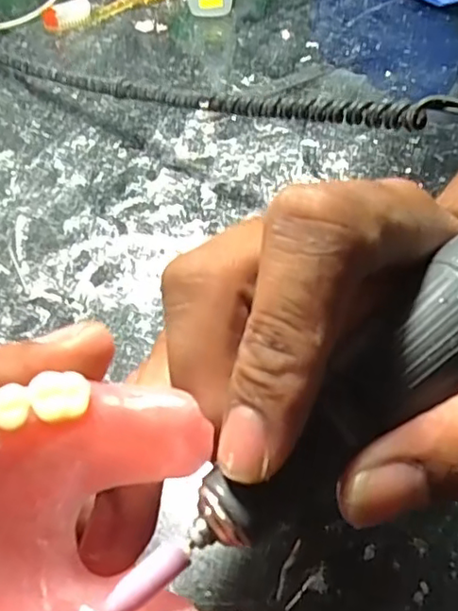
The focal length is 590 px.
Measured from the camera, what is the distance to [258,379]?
0.346 feet

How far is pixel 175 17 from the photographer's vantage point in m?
0.45

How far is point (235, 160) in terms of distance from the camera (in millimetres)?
340

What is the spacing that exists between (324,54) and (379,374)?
343 mm

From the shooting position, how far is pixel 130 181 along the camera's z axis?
1.103 feet

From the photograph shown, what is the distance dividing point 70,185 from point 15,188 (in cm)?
3.2

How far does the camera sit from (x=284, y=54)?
1.328 feet

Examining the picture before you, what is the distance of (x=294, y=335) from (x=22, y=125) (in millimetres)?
331

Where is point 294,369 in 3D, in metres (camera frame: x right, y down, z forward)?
(0.012, 0.011, 0.104)

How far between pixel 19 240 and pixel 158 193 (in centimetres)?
7.8

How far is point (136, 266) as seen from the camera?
297mm

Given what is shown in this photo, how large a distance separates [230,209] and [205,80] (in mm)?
127

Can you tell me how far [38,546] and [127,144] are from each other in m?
0.28

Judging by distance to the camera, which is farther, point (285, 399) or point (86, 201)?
point (86, 201)

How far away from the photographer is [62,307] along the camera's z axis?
0.28 meters

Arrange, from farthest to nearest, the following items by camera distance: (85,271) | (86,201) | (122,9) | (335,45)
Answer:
1. (122,9)
2. (335,45)
3. (86,201)
4. (85,271)

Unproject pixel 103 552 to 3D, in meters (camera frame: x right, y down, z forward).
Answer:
(-0.025, 0.048, 0.119)

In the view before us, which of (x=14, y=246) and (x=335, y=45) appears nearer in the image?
(x=14, y=246)

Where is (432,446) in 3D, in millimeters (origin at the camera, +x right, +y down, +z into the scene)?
(39, 27, 114)

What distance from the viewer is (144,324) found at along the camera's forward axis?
0.904ft

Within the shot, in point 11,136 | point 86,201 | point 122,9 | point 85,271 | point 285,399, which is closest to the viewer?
point 285,399

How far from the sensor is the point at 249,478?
106 millimetres

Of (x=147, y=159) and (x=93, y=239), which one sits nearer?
(x=93, y=239)
